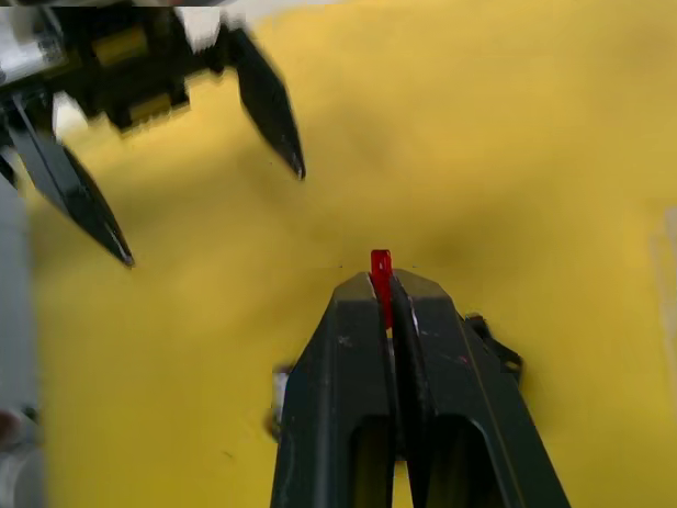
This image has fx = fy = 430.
Pixel <97, 233> to pixel <374, 363>, how far?
a) 70 millimeters b) 125 millimeters c) 40 millimeters d) 23 millimeters
Answer:
b
Let me know whether pixel <128, 6> is farther from the camera than 70 millimeters.
a) Yes b) No
Answer:
a
Depth check: is pixel <272, 93> in front of pixel <97, 233> from the camera's point of view?
a) No b) Yes
Answer:
a
Order pixel <148, 20> and pixel <374, 363> by distance to the camera: which is closest?
a) pixel <148, 20> b) pixel <374, 363>
Answer:
b
Pixel <11, 49> vs pixel <427, 374>: is the first one nearer the camera?
a) Yes b) No
Answer:
b
How much distance lies between pixel <128, 6> and pixel <148, 20>, point to point, in millimeters?
Answer:
8 millimeters.
